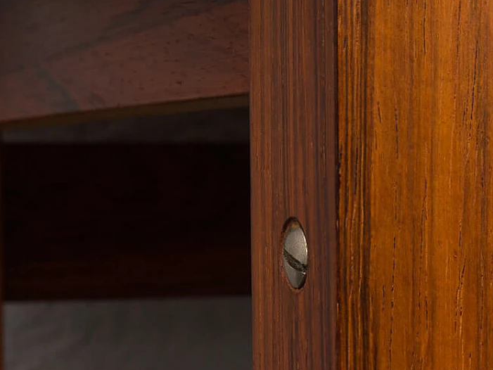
1. Along the viewing direction, how far away is the small metal fastener seen at (295,253) (inches)? Reply in plain English.
The small metal fastener seen at (295,253) sits about 13.9 in away.
2. Where along the depth axis is the spot at (443,35), counting from the camera (inches)? Reply in plain English.
13.5 in or so.
3. Let me check the distance from the spot at (404,266) to the spot at (271,88). Answer in inches. Reply in plain English.
That's roughly 1.7 in.
4. What distance is the spot at (271,88) from the camera at (inches)? Reply in plain English.
Approximately 14.2 in.
5. Say how far the small metal fastener seen at (295,253) is from the spot at (385,122). Answer in inches. Reply in plain English.
Somewhere around 1.1 in.
